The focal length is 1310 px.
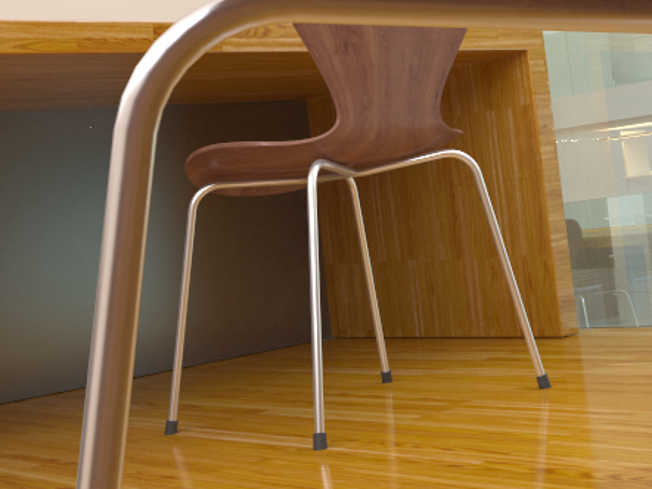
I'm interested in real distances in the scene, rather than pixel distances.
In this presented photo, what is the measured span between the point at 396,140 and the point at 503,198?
797 mm

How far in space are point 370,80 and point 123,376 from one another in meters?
1.43

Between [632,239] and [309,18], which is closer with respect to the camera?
[309,18]

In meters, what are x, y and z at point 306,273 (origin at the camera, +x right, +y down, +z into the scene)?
(-0.04, 0.06, 3.04)

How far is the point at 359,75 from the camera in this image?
1.76 meters

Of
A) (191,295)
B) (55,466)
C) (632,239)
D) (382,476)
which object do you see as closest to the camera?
(382,476)

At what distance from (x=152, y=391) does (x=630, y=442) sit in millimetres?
1249

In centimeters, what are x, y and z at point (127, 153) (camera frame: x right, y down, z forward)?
(-5, -3, 37)

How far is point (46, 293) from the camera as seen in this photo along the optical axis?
266 centimetres

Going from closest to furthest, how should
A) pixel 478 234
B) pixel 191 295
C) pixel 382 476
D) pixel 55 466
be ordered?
pixel 382 476, pixel 55 466, pixel 478 234, pixel 191 295

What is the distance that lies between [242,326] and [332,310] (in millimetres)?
238

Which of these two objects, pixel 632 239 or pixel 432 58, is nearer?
pixel 432 58

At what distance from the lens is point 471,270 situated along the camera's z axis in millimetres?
2676

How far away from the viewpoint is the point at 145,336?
279 cm

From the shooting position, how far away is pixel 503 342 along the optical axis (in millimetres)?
2554

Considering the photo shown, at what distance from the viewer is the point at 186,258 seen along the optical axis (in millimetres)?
1949

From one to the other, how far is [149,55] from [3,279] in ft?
7.59

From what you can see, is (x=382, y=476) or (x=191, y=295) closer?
(x=382, y=476)

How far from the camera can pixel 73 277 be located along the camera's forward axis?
106 inches

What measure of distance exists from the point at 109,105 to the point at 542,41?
35.1 inches

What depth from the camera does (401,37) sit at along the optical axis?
1795mm

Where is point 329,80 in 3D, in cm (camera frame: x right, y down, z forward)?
(0, -22, 174)

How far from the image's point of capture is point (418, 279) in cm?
281
